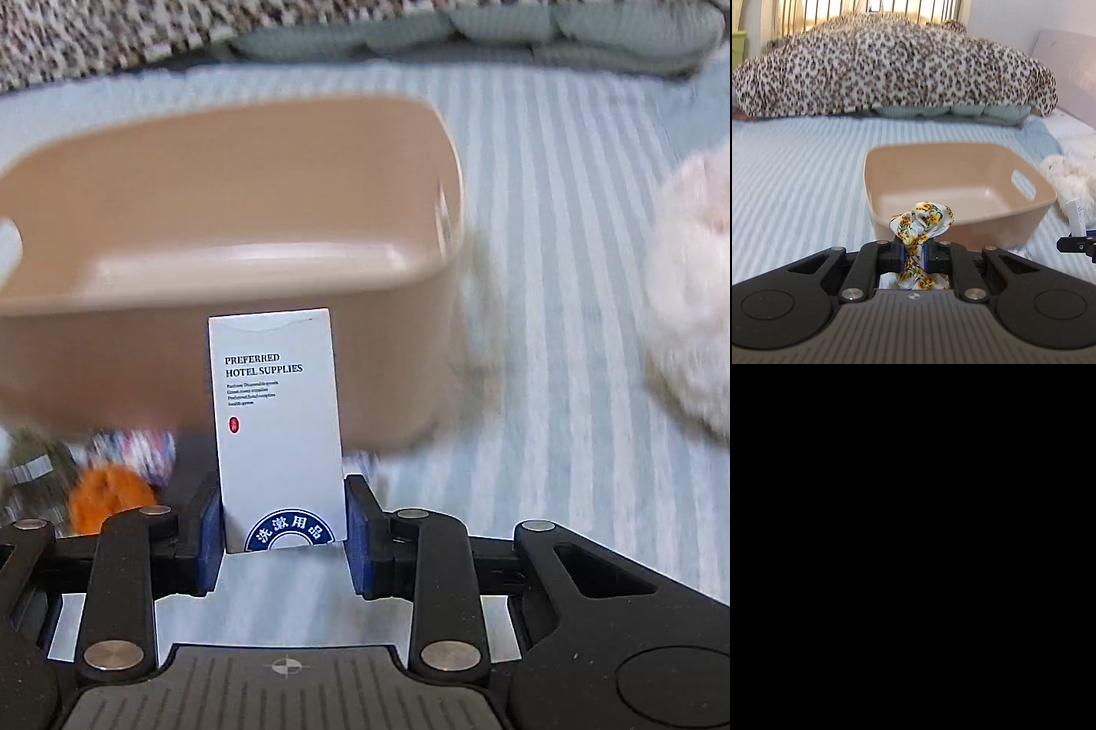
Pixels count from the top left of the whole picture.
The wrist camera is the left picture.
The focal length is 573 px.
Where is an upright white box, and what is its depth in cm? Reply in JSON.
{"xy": [276, 425], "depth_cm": 12.9}
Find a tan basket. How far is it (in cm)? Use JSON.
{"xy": [167, 356], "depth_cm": 23.8}
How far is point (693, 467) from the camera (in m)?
0.238
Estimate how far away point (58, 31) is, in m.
0.694
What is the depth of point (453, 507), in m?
0.255
